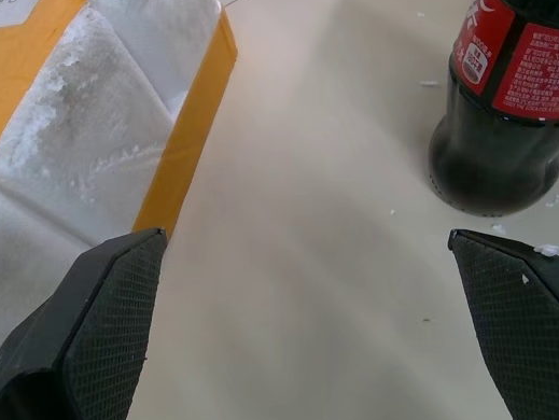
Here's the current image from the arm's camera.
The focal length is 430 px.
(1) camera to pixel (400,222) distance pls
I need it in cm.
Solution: around 20 cm
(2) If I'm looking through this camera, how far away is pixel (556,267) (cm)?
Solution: around 7 cm
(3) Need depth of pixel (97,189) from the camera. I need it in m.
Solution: around 0.15 m
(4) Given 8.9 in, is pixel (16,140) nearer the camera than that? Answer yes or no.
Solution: yes
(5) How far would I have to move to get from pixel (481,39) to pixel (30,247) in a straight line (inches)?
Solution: around 6 in
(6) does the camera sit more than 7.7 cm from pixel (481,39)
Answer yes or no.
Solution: yes
